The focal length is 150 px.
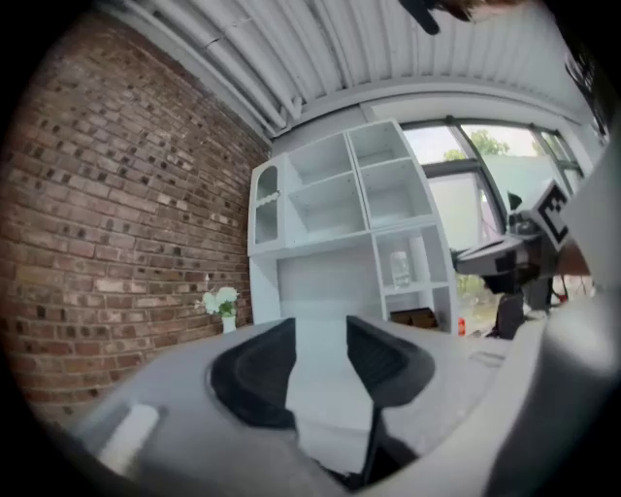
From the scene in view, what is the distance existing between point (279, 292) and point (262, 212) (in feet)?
1.958

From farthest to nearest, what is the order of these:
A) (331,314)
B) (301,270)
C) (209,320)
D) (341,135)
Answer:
(301,270) → (331,314) → (341,135) → (209,320)

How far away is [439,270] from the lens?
0.501 meters

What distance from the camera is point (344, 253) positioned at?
0.905 m

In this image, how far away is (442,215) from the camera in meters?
0.964

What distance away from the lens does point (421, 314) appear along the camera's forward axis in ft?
1.714

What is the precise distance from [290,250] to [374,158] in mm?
801

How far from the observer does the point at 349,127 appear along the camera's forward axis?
3.490 feet

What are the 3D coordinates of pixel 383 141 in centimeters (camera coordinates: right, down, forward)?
(42.1, -64.4, 73.3)

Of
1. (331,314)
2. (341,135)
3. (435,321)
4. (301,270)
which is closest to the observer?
(435,321)

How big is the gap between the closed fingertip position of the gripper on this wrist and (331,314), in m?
0.877

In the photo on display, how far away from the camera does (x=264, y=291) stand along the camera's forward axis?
85.3 centimetres

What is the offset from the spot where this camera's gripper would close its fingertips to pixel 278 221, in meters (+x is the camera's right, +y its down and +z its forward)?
(-0.197, -0.182, 0.640)

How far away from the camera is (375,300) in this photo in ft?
2.636

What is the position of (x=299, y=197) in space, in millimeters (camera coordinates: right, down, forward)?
(-90, -283, 819)

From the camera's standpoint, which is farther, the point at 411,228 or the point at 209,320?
the point at 209,320

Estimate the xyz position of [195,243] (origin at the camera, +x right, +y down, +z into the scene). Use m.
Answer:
(-0.611, -0.016, 0.626)

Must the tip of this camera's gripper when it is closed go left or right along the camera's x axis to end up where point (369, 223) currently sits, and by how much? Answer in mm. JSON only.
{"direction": "right", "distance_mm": 216}

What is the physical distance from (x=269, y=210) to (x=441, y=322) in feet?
3.359

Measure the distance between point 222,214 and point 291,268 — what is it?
23.07 inches

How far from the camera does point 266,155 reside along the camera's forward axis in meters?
1.283

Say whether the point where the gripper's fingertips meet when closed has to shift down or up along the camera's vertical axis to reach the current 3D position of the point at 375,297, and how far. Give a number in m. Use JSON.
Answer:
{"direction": "down", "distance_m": 0.252}

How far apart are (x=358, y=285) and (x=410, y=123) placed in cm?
173.3

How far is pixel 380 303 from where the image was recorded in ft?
2.593

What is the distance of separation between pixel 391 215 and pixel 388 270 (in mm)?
319

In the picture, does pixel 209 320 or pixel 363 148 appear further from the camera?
pixel 363 148

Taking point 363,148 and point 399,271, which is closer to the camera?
point 399,271
